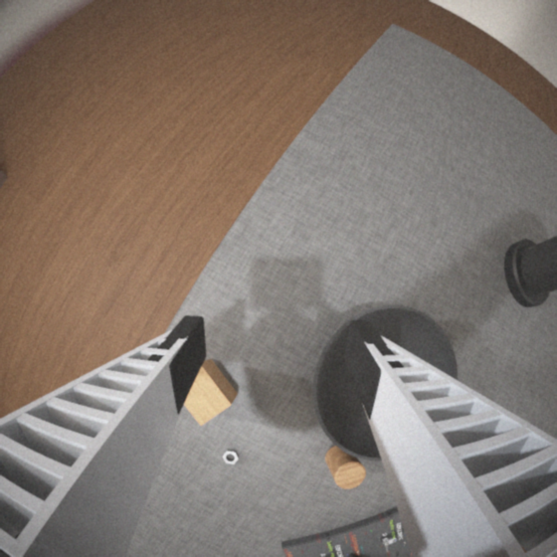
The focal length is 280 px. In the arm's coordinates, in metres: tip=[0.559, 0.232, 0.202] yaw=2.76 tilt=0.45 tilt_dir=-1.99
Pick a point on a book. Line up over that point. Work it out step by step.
Book: at (355, 539)
Spot straight below the gripper: (272, 341)
Error right in the picture ≈ 0.091 m
Error up in the picture ≈ -0.220 m
Picture right, in the arm's axes = (cos(yaw), sin(yaw)) = (cos(2.76), sin(2.76)) = (-0.928, 0.372)
Picture up, in the arm's axes = (-sin(yaw), cos(yaw)) = (-0.372, -0.928)
Move = error right · picture right + error up · picture up = 0.091 · (-0.928, 0.372) + (-0.220) · (-0.372, -0.928) = (-0.003, 0.238) m
Goal = tip + move = (0.559, 0.232) + (-0.003, 0.238) = (0.556, 0.470) m
Length of the move = √((-0.003)² + 0.238²) = 0.238 m
Lined up to begin with (within 0.02 m)? 0.238 ≥ 0.02, so no
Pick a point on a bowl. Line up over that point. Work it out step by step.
Bowl: at (340, 388)
Spot straight below the gripper: (272, 341)
Error right in the picture ≈ 0.064 m
Error up in the picture ≈ -0.043 m
Picture right, in the arm's axes = (cos(yaw), sin(yaw)) = (cos(2.76), sin(2.76)) = (-0.928, 0.372)
Picture up, in the arm's axes = (-sin(yaw), cos(yaw)) = (-0.372, -0.928)
Move = error right · picture right + error up · picture up = 0.064 · (-0.928, 0.372) + (-0.043) · (-0.372, -0.928) = (-0.043, 0.064) m
Goal = tip + move = (0.559, 0.232) + (-0.043, 0.064) = (0.516, 0.296) m
Length of the move = √((-0.043)² + 0.064²) = 0.077 m
Lined up to begin with (within 0.02 m)? 0.077 ≥ 0.02, so no
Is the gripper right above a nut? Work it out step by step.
Nut: at (229, 460)
Spot straight below the gripper: (272, 341)
Error right in the picture ≈ -0.038 m
Error up in the picture ≈ -0.119 m
Picture right, in the arm's axes = (cos(yaw), sin(yaw)) = (cos(2.76), sin(2.76)) = (-0.928, 0.372)
Picture up, in the arm's axes = (-sin(yaw), cos(yaw)) = (-0.372, -0.928)
Move = error right · picture right + error up · picture up = -0.038 · (-0.928, 0.372) + (-0.119) · (-0.372, -0.928) = (0.080, 0.096) m
Goal = tip + move = (0.559, 0.232) + (0.080, 0.096) = (0.639, 0.328) m
Length of the move = √(0.080² + 0.096²) = 0.125 m
Lined up (within 0.02 m)? 0.125 ≥ 0.02, so no
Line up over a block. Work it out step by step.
Block: at (209, 393)
Spot straight below the gripper: (272, 341)
Error right in the picture ≈ -0.048 m
Error up in the picture ≈ -0.043 m
Picture right, in the arm's axes = (cos(yaw), sin(yaw)) = (cos(2.76), sin(2.76)) = (-0.928, 0.372)
Picture up, in the arm's axes = (-sin(yaw), cos(yaw)) = (-0.372, -0.928)
Move = error right · picture right + error up · picture up = -0.048 · (-0.928, 0.372) + (-0.043) · (-0.372, -0.928) = (0.061, 0.022) m
Goal = tip + move = (0.559, 0.232) + (0.061, 0.022) = (0.620, 0.254) m
Length of the move = √(0.061² + 0.022²) = 0.065 m
Lined up to begin with (within 0.02 m)? 0.065 ≥ 0.02, so no
